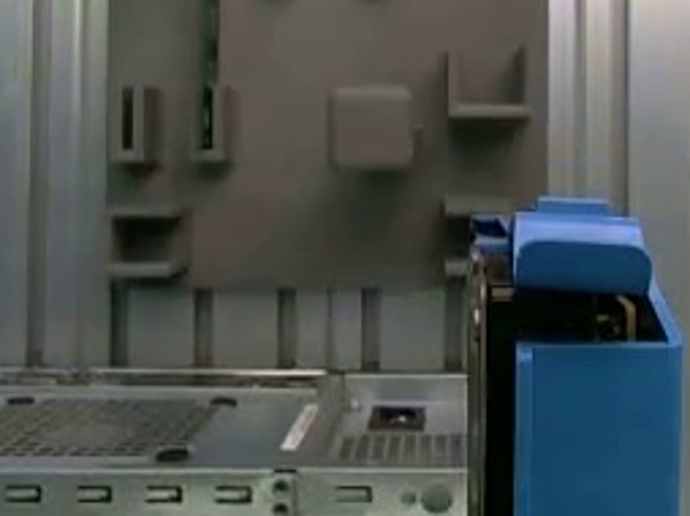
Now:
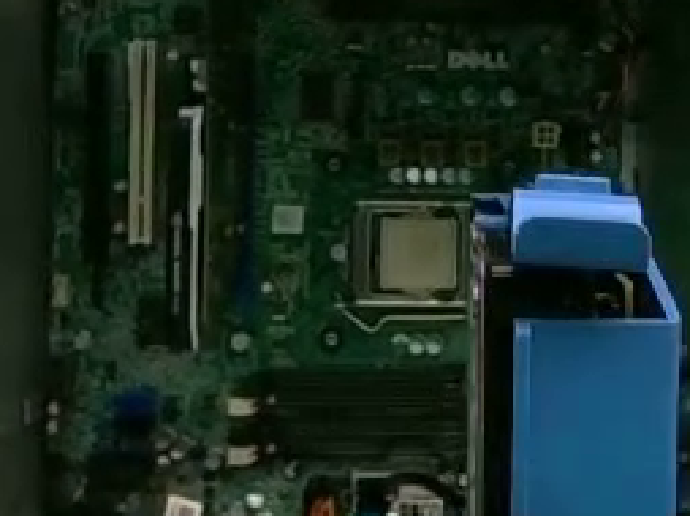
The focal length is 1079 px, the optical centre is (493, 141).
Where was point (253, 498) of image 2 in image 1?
out of view
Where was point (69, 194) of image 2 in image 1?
out of view
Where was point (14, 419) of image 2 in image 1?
out of view
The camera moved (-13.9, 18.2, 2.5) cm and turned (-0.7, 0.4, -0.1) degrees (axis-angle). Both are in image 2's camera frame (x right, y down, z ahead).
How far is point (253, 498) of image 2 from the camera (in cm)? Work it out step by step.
Same point in image 1: out of view, so can't triangulate
Depth ≈ 44.7 cm
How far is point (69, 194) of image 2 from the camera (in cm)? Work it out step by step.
Same point in image 1: out of view, so can't triangulate
Depth ≈ 45.4 cm
